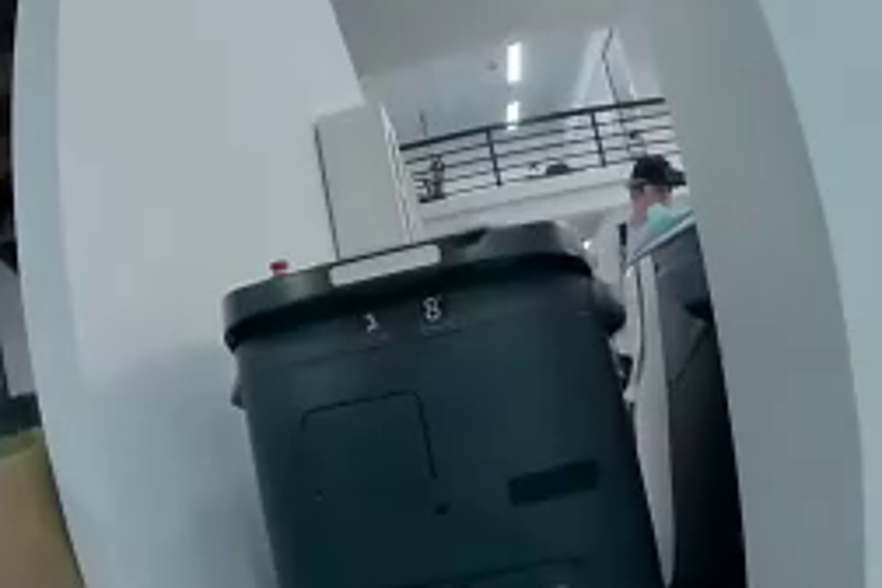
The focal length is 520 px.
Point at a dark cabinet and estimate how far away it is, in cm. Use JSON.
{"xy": [432, 446], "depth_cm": 64.8}
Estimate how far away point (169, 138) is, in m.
0.86
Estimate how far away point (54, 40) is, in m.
0.57
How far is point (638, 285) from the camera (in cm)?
107.6
